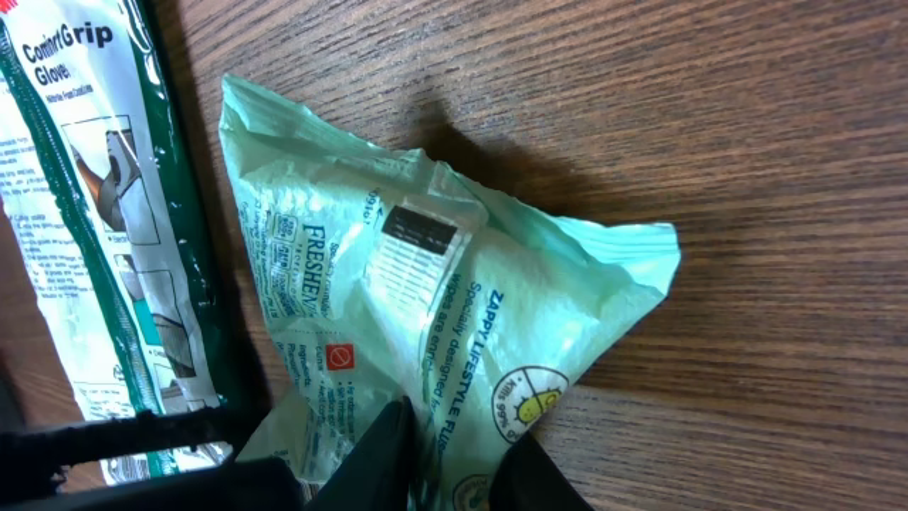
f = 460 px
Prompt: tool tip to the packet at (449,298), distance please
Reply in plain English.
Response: 3.5 centimeters from the fingertips.

